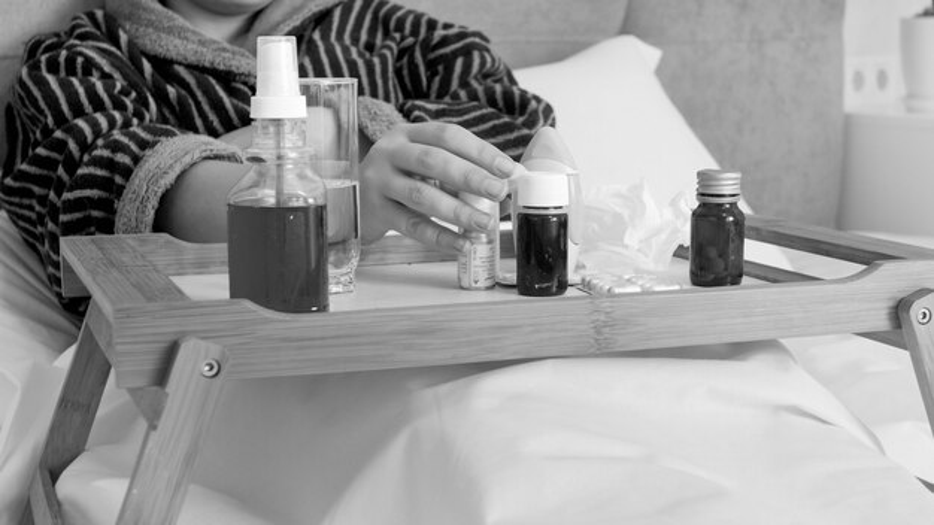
> Tell me how far into the scene the brown medicine bottle seen at [716, 230] sits, measured from the camera.
a) 0.69 m
b) 2.48 m
c) 1.31 m
c
> Tell me how far into the scene the white pillow seen at [628, 124] sits, measured from the camera.
a) 0.95 m
b) 1.97 m
b
> Tell me how far into the scene the small bottle with white lid seen at [542, 233] sits, measured from the camera.
a) 0.61 m
b) 2.59 m
c) 1.26 m
c
> Tell me how far into the scene the spot at pixel [791, 99] sits, measured from the camera.
a) 1.30 m
b) 2.32 m
b
> Tell me how far into the scene the clear bottle with dark liquid seen at [278, 208] sits, measured from the camera.
a) 4.31 m
b) 1.19 m
c) 2.26 m
d) 0.62 m
b
> Tell me how far into the scene the clear drinking glass seen at [336, 170] sits, measured from the camera.
a) 1.32 m
b) 0.86 m
a
> The spot at pixel [928, 170] or the spot at pixel [193, 214]: which one is farther away from the camera?
a) the spot at pixel [193, 214]
b) the spot at pixel [928, 170]
b
